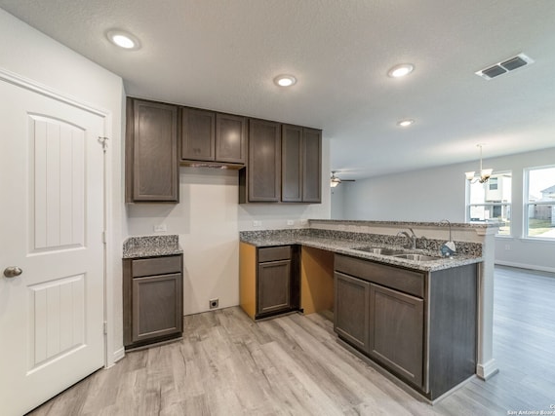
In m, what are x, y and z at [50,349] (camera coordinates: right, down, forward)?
(-1.62, 1.01, 1.76)

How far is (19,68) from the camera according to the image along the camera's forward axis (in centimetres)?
160

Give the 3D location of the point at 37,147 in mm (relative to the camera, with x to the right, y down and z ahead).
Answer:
(-1644, -414, 1699)

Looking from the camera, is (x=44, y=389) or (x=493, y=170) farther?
(x=493, y=170)

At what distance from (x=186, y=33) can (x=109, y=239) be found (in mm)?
1751

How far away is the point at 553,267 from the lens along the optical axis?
5.06 meters

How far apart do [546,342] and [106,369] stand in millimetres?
4176

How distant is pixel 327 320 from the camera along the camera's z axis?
3.04 m

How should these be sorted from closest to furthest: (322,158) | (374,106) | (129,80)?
(129,80) < (374,106) < (322,158)

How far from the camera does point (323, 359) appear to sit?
7.28ft

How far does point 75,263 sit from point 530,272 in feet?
25.2

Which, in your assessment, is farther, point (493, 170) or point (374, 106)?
point (493, 170)

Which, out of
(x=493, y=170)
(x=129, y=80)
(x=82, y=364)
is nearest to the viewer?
(x=82, y=364)

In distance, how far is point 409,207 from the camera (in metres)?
8.03

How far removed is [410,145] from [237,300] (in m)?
4.23

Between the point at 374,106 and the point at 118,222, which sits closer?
the point at 118,222

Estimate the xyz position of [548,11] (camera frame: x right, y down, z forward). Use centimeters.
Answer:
(166, -121, 150)

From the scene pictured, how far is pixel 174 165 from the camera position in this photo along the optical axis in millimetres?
2766

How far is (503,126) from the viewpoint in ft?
11.9

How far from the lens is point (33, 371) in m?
1.67

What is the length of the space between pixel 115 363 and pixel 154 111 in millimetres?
2478

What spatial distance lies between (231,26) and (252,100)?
1107 mm

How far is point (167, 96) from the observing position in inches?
103
